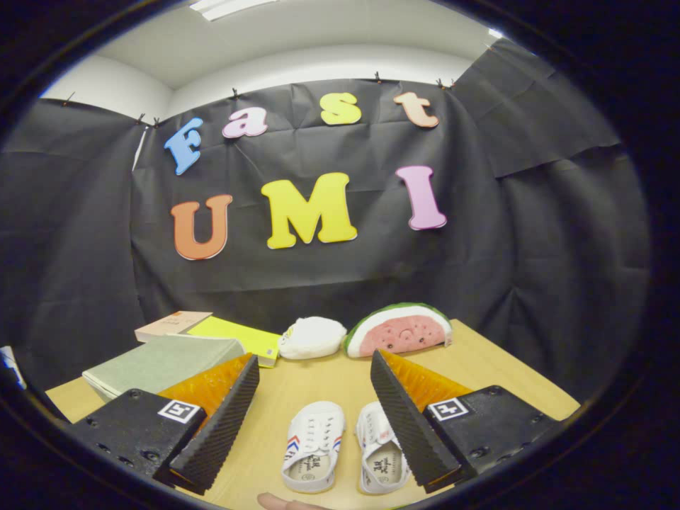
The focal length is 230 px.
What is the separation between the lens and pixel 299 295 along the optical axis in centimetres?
84.7

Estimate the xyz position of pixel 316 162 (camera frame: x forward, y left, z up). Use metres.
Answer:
(0.850, 0.084, 0.429)

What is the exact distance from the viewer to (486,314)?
849 mm

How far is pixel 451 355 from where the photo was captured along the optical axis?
454mm

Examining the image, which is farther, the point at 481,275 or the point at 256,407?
the point at 481,275

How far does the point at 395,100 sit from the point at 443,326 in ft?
3.723

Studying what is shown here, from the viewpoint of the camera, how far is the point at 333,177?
0.852 m

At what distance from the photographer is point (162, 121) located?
833 mm

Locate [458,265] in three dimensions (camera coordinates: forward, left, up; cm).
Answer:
(85.0, -49.2, -4.8)

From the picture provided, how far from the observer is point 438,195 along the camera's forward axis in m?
0.851

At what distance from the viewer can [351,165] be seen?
855 millimetres

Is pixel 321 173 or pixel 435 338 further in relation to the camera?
pixel 321 173

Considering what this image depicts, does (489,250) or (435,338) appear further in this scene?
(489,250)

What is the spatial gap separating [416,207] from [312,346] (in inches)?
26.97

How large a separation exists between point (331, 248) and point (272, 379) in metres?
0.564

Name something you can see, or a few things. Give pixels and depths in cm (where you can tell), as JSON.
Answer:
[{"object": "counter", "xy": [309, 386], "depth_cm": 39.5}, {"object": "small white canvas shoes", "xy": [318, 438]}]

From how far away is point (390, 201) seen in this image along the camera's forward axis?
85.2 cm

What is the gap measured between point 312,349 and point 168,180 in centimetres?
109.4
